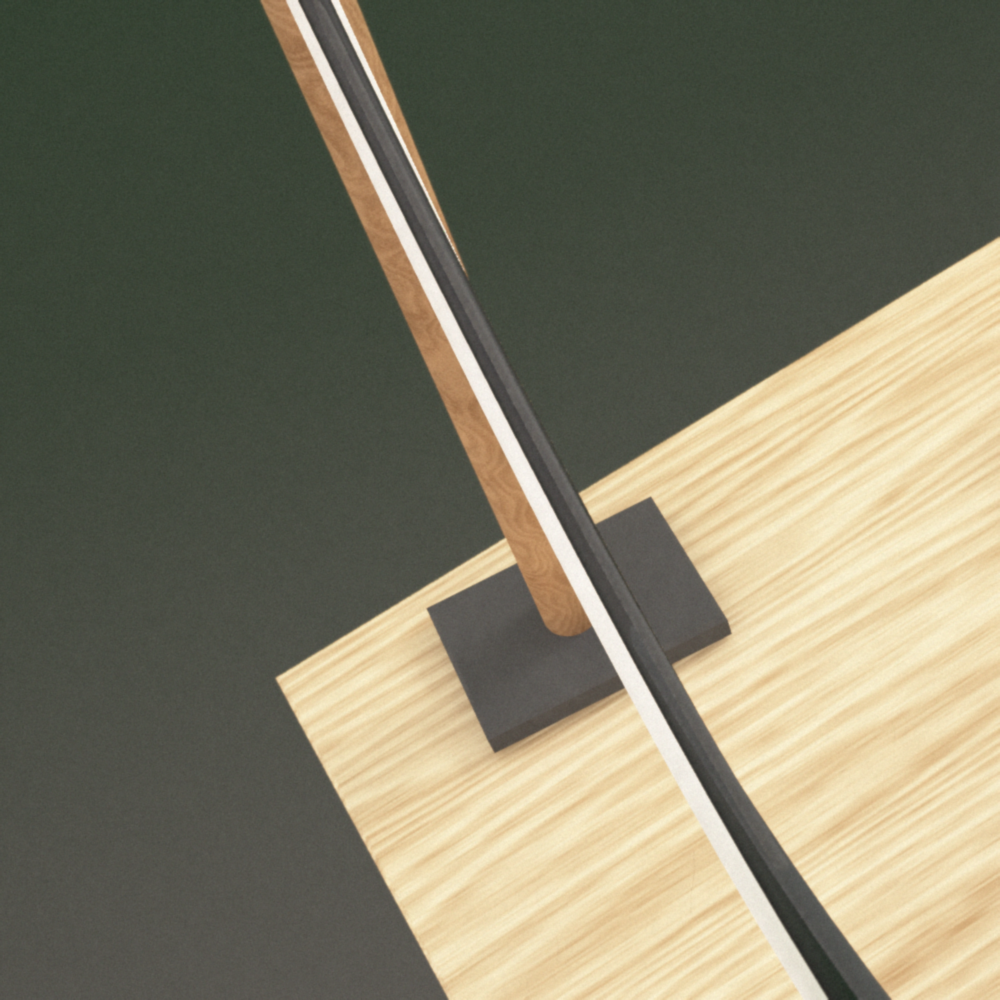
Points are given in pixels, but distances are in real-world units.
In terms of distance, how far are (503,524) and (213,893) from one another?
41.86 inches

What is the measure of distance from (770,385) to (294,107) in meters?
1.655

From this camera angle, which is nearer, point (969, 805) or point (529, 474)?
point (529, 474)

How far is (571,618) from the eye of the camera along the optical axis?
0.699m

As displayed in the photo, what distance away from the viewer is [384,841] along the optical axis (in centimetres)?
69.2

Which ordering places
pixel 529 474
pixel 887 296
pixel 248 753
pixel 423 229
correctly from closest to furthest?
pixel 423 229, pixel 529 474, pixel 248 753, pixel 887 296

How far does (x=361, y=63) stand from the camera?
1.495 feet

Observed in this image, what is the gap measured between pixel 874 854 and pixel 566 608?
15.5cm

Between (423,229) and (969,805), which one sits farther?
(969,805)

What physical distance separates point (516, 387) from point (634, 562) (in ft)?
0.972

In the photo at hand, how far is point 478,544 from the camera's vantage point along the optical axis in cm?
177.9

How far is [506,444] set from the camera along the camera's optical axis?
48.9 centimetres

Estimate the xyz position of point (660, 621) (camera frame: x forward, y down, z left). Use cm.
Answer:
(70.2, 5.0, -6.6)

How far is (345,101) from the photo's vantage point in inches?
18.43

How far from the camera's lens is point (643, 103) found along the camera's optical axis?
6.973ft

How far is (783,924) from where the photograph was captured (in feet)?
1.214

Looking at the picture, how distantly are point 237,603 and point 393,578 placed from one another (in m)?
0.175

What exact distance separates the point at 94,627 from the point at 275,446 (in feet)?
0.941

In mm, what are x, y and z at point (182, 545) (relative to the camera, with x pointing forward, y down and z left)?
(1889, 51, 353)

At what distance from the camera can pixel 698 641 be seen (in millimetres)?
699

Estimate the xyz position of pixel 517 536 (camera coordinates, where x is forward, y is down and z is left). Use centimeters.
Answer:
(65.5, 1.4, -0.7)

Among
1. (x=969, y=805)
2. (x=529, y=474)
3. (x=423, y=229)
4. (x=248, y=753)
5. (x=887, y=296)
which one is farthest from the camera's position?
(x=887, y=296)
